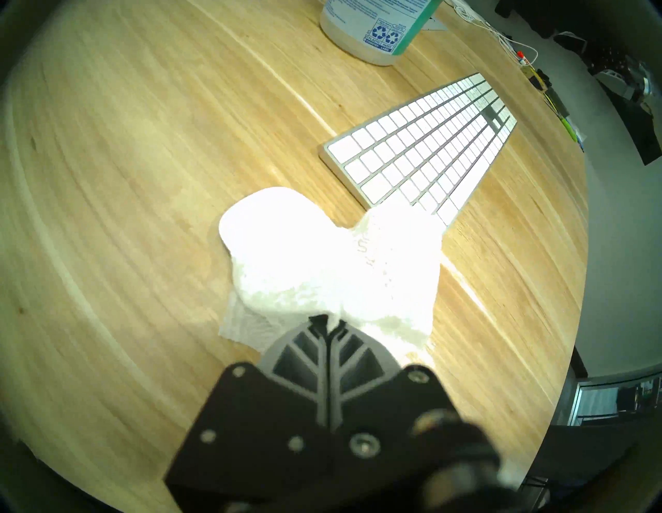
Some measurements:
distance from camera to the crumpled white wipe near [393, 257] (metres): 0.15
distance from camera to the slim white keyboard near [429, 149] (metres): 0.23
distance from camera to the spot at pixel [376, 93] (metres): 0.24
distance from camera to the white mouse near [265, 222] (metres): 0.14
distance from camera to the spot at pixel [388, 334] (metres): 0.13
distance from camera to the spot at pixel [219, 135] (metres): 0.16
